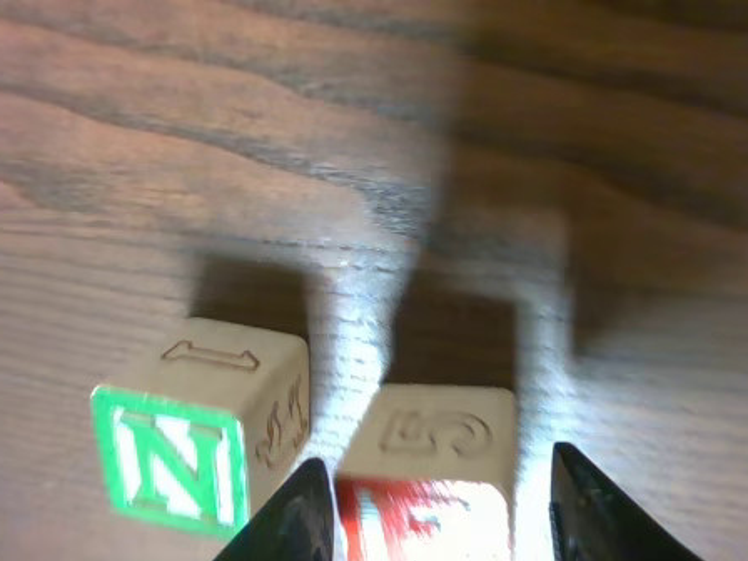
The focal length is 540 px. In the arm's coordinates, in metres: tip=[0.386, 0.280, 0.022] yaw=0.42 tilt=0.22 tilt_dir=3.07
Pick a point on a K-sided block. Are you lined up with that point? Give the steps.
K-sided block: at (202, 408)
Spot straight below the gripper: (424, 496)
Gap right in the image ≈ -0.039 m
Gap up in the image ≈ 0.016 m
Image right, in the arm's axes = (cos(yaw), sin(yaw)) = (cos(0.42), sin(0.42)) = (0.913, 0.408)
Image up, in the arm's axes = (-sin(yaw), cos(yaw)) = (-0.408, 0.913)
Move = gap right × image right + gap up × image up = -0.039 × (0.913, 0.408) + 0.016 × (-0.408, 0.913) = (-0.042, -0.001) m
New position = tip + move = (0.386, 0.280) + (-0.042, -0.001) = (0.344, 0.279) m
Length of the move = √((-0.042)² + (-0.001)²) = 0.042 m
Lined up (within 0.02 m)? 0.042 ≥ 0.02, so no
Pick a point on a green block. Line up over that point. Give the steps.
Green block: at (172, 448)
Spot straight below the gripper: (424, 496)
Gap right in the image ≈ -0.046 m
Gap up in the image ≈ 0.007 m
Image right, in the arm's axes = (cos(yaw), sin(yaw)) = (cos(0.42), sin(0.42)) = (0.913, 0.408)
Image up, in the arm's axes = (-sin(yaw), cos(yaw)) = (-0.408, 0.913)
Move = gap right × image right + gap up × image up = -0.046 × (0.913, 0.408) + 0.007 × (-0.408, 0.913) = (-0.045, -0.012) m
New position = tip + move = (0.386, 0.280) + (-0.045, -0.012) = (0.341, 0.268) m
Length of the move = √((-0.045)² + (-0.012)²) = 0.047 m
Lined up to begin with (within 0.02 m)? 0.047 ≥ 0.02, so no
